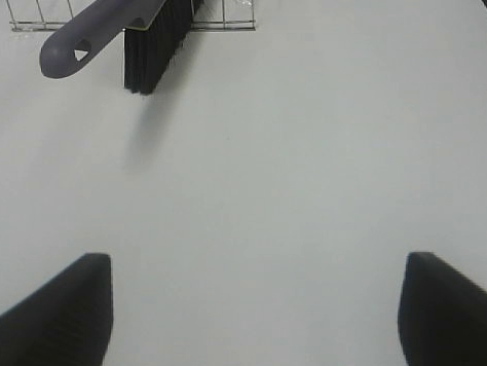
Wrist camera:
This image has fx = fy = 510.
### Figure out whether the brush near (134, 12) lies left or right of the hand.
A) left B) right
A) left

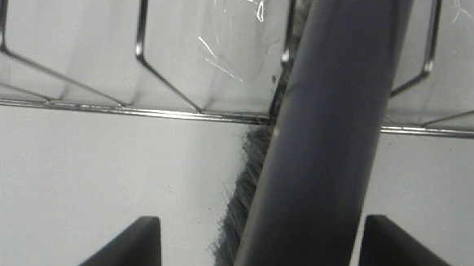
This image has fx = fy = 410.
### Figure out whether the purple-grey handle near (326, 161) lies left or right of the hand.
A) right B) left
A) right

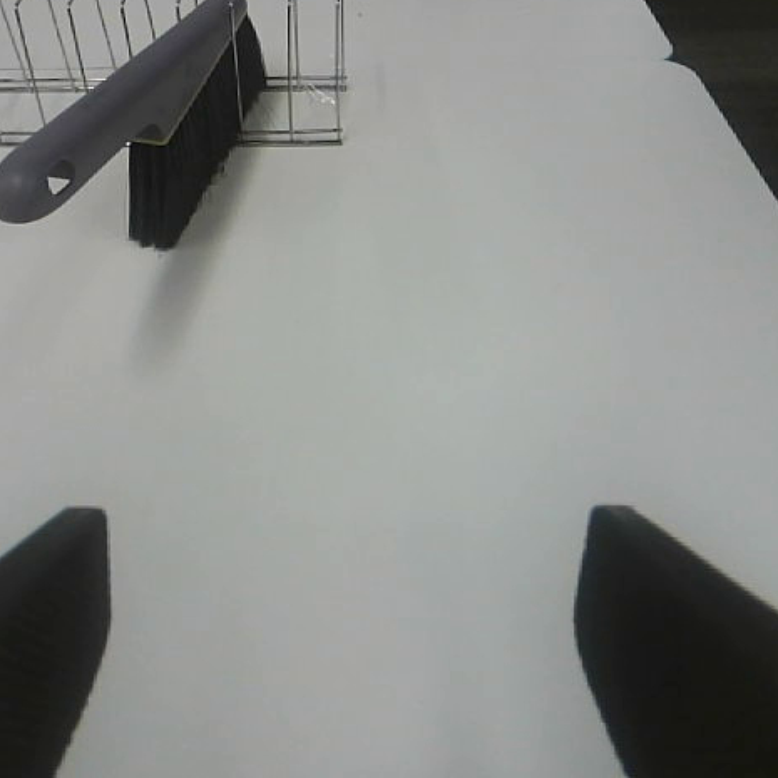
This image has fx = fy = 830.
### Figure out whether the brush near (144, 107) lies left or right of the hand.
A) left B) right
A) left

